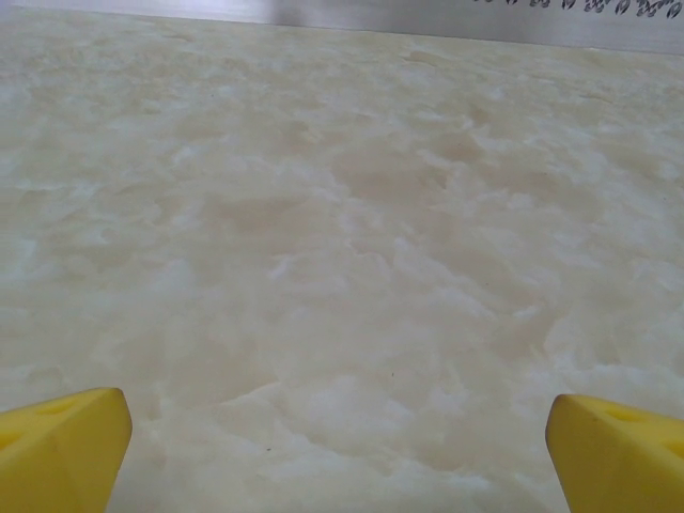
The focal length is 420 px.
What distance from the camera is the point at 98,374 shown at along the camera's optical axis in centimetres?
15.6

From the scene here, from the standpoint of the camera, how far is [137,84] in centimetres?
30.0

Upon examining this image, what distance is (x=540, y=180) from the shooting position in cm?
27.1

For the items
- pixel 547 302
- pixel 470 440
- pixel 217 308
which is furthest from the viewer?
pixel 547 302

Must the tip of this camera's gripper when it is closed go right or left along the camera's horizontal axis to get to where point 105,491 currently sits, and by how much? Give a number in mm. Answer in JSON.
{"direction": "left", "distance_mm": 48}

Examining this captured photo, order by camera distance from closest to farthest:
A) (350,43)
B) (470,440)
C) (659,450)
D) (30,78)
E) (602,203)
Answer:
1. (659,450)
2. (470,440)
3. (602,203)
4. (30,78)
5. (350,43)

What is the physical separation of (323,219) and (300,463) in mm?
122

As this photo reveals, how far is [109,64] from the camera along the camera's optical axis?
1.033ft

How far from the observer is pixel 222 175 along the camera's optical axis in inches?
9.47

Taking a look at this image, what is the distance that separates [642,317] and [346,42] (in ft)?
1.073

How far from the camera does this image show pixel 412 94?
13.07 inches

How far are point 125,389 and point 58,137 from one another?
0.179m

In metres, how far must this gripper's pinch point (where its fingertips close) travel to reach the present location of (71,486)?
0.052

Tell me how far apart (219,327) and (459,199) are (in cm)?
15.6

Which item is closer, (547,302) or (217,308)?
(217,308)

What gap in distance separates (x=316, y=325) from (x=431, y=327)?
0.166 feet

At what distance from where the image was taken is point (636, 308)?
20.6 centimetres

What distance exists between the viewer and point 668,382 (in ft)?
0.586

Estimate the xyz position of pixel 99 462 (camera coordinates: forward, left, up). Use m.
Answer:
(0.084, 0.047, -0.041)

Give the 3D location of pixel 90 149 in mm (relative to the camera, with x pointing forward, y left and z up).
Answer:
(245, 144, 65)

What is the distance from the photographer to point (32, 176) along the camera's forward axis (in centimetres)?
22.4

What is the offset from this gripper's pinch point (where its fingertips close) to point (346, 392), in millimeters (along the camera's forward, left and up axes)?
(67, -4, -17)

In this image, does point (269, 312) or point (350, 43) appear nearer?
point (269, 312)

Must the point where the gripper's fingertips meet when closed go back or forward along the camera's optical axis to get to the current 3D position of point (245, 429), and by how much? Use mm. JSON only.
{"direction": "forward", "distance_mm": 55}

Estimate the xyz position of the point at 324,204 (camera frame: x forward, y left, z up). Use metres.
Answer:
(0.233, 0.006, 0.031)

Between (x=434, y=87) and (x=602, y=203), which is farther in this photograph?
(x=434, y=87)

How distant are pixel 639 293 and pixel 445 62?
10.44 inches
